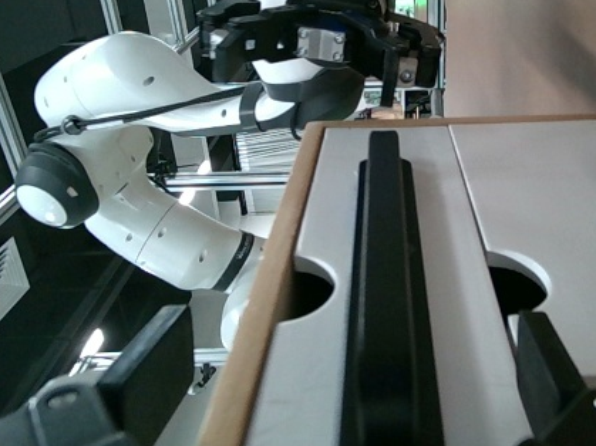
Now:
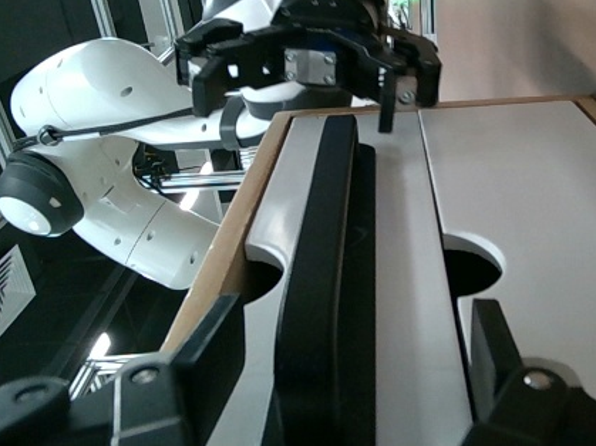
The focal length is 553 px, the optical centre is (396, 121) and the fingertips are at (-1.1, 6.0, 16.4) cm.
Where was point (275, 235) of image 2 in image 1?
[323, 247]
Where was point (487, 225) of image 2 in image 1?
[529, 244]
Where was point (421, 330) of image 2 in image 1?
[476, 346]
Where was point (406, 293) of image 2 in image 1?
[457, 309]
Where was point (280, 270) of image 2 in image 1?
[331, 283]
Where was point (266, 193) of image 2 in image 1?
[308, 204]
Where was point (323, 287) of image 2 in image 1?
[396, 302]
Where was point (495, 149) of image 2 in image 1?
[529, 168]
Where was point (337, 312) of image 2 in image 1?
[413, 327]
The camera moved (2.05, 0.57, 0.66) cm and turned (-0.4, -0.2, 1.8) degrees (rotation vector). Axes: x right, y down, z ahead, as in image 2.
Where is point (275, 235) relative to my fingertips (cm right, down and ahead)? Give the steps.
Match in image 1: (323, 247)
Lens distortion: small
Corrected for the turn = (323, 247) rotated by (0.4, 0.2, -1.8) degrees = (329, 245)
Parallax in x = 329 - 275 = 54 px
Pixels from centre = 329 - 396 = -67 px
Depth = (focal length * move right - pixels from centre * move ahead) / parallax = (553 * 2.05 - (-67) * 0.66) / 54 = (1133.65 - (-44.22)) / 54 = 1177.87 / 54 = 21.8 cm
Right of the camera = (x - centre x) * depth / focal length = (275 - 396) * 21.8 / 553 = -4.8 cm
Down from the camera = (y - centre y) * depth / focal length = (235 - 121) * 21.8 / 553 = 4.5 cm
From the fingertips = (right, down, depth) - fingertips = (-4.8, 4.5, 21.8) - (-1.1, 6.0, 16.4) = (-3.7, -1.5, 5.4) cm
Is that point where the fingertips would close? no
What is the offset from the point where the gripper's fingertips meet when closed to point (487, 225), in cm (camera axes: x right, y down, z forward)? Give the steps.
Match in image 1: (529, 244)
Lens distortion: small
Corrected for the turn = (529, 244) rotated by (0.4, 0.2, -1.8) degrees = (535, 236)
Parallax in x = 535 - 487 = 48 px
Pixels from centre = 535 - 396 = 139 px
Depth = (focal length * move right - pixels from centre * move ahead) / parallax = (553 * 2.05 - 139 * 0.66) / 48 = (1133.65 - 91.74) / 48 = 1041.91 / 48 = 21.7 cm
Right of the camera = (x - centre x) * depth / focal length = (487 - 396) * 21.7 / 553 = 3.6 cm
Down from the camera = (y - centre y) * depth / focal length = (225 - 121) * 21.7 / 553 = 4.1 cm
From the fingertips = (right, down, depth) - fingertips = (3.6, 4.1, 21.7) - (-1.1, 6.0, 16.4) = (4.7, -1.9, 5.3) cm
Is that point where the fingertips would close? no
